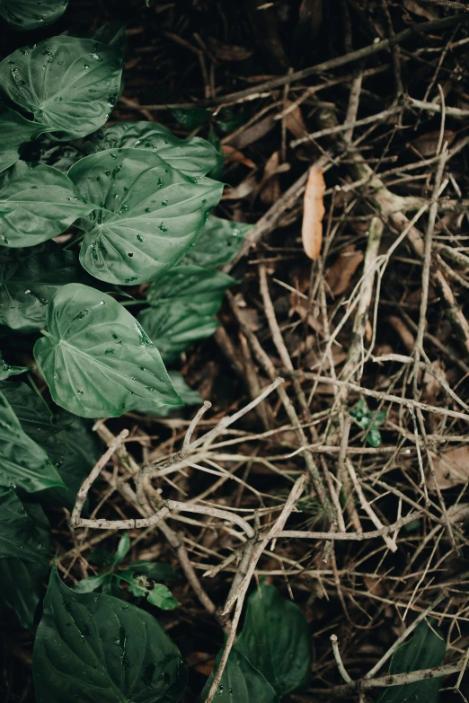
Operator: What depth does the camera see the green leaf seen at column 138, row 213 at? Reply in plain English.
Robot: Relative to the camera, the green leaf seen at column 138, row 213 sits at a depth of 0.681 m.
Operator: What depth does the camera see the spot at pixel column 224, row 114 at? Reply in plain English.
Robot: Relative to the camera, the spot at pixel column 224, row 114 sits at a depth of 0.844 m.
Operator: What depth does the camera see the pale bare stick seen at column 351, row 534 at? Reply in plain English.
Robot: Relative to the camera, the pale bare stick seen at column 351, row 534 sits at a depth of 0.655 m.
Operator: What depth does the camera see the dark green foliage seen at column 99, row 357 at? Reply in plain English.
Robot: Relative to the camera, the dark green foliage seen at column 99, row 357 sits at a depth of 0.652 m.
